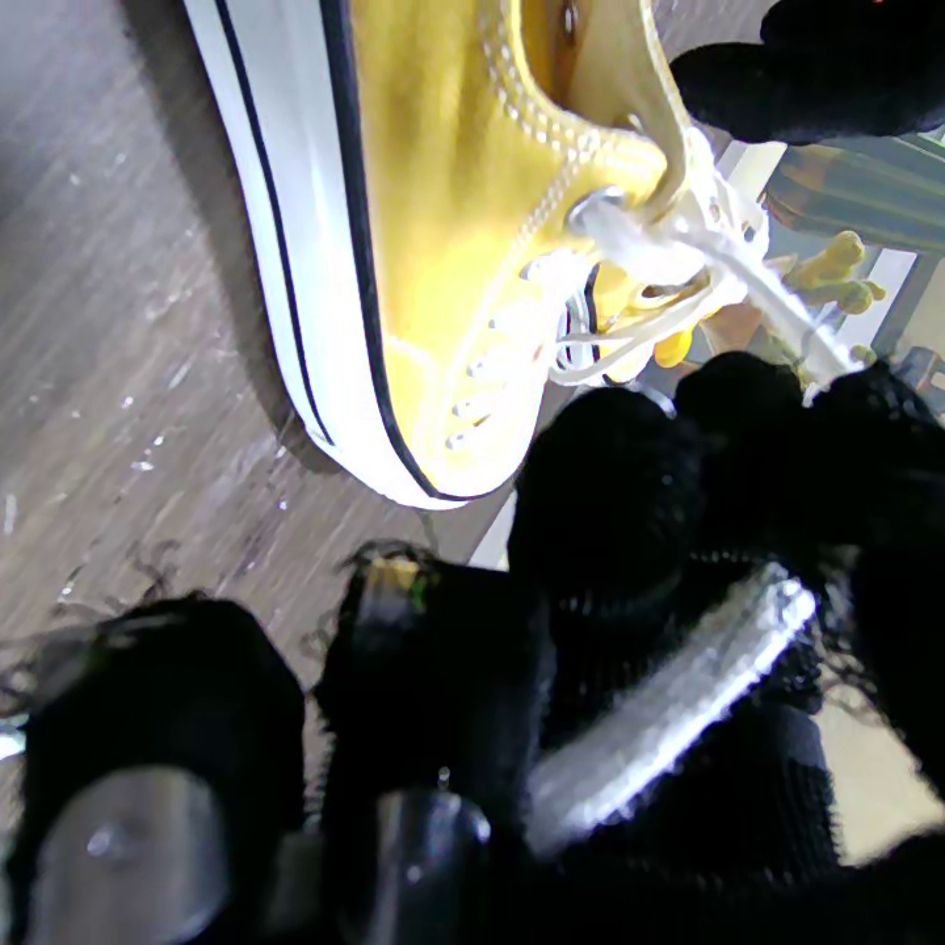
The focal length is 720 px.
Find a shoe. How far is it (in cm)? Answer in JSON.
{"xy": [473, 152], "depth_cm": 11.9}
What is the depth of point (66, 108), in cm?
10.7
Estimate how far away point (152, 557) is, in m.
0.188
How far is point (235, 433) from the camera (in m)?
0.196
